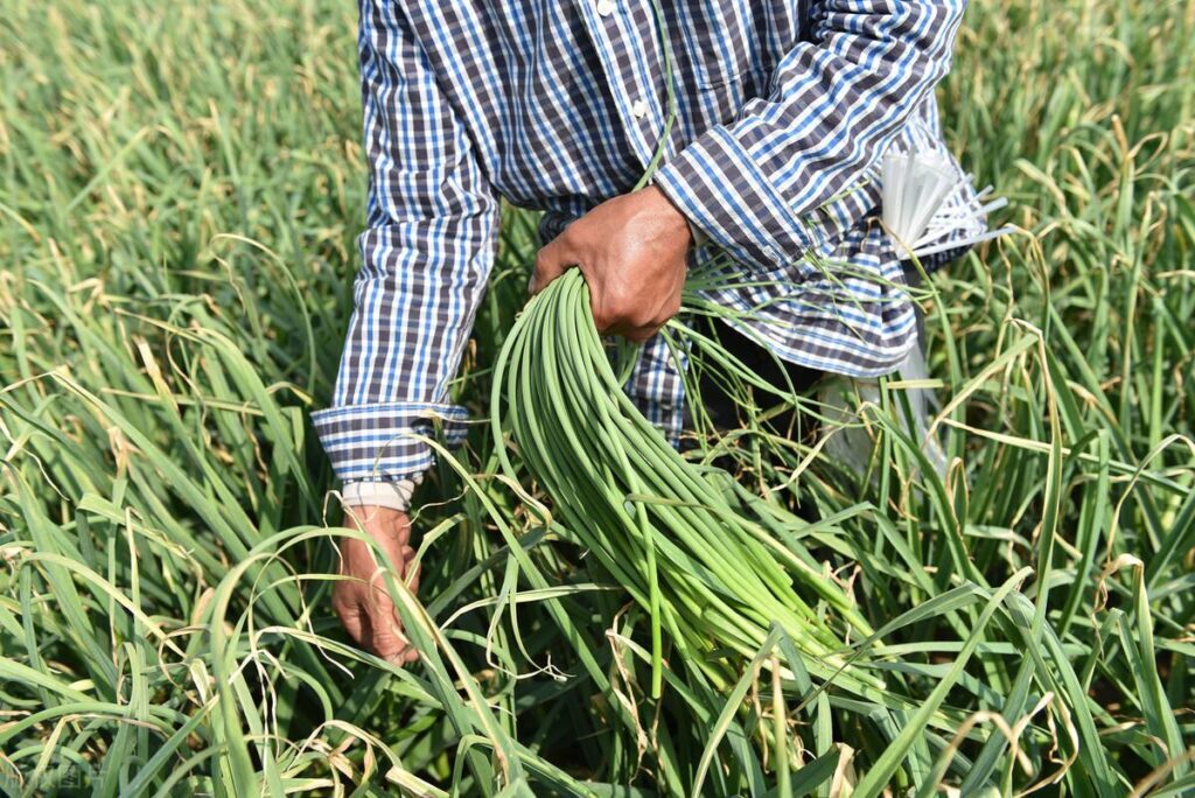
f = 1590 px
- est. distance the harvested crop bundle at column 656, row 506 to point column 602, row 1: 15.6 inches.
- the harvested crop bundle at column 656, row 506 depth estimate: 43.0 inches.
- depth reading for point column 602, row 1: 47.5 inches.
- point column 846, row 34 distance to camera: 46.2 inches.
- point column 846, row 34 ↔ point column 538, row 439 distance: 14.9 inches.
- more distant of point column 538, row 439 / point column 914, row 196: Point column 914, row 196.
